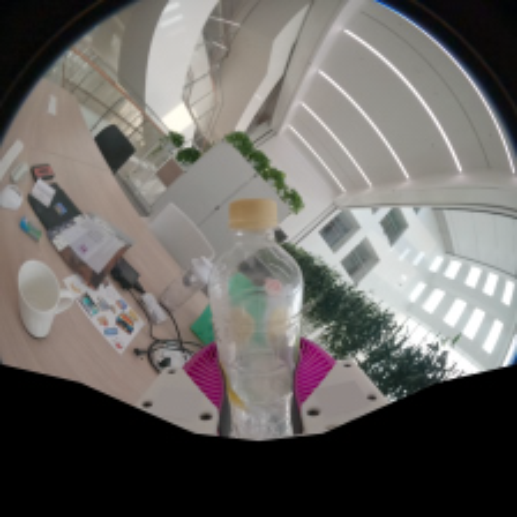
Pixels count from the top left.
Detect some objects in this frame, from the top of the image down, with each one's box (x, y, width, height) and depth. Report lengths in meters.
- black chair: [95, 125, 41, 48]; 1.046 m
- green plant: [224, 132, 81, 83]; 2.764 m
- green plant: [164, 132, 21, 18]; 2.638 m
- white cabinet: [150, 143, 139, 111]; 2.770 m
- green plant: [175, 148, 26, 18]; 2.816 m
- white chair: [150, 203, 65, 67]; 0.970 m
- green plant: [284, 242, 178, 157]; 2.808 m
- black power adapter: [111, 258, 34, 35]; 0.467 m
- sticker sheet: [65, 275, 80, 78]; 0.353 m
- black cable: [127, 289, 67, 85]; 0.430 m

